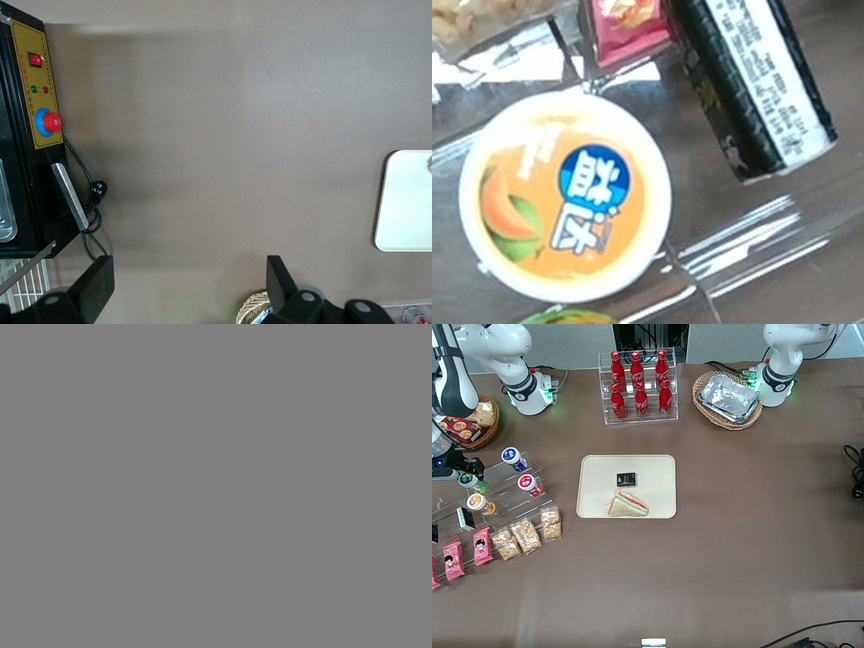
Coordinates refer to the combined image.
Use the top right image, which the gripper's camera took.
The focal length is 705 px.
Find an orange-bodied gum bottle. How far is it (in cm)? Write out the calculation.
Location: (563, 197)
Edges: (458, 195), (671, 195)
Apparent size = 671 − 458 = 213 px
Real size ≈ 5.4 cm
Depth = focal length × real size ÷ apparent size = 705 × 5.4 ÷ 213 = 17.9 cm
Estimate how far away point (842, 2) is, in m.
0.352
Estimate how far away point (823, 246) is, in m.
0.354
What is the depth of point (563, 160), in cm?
17.9
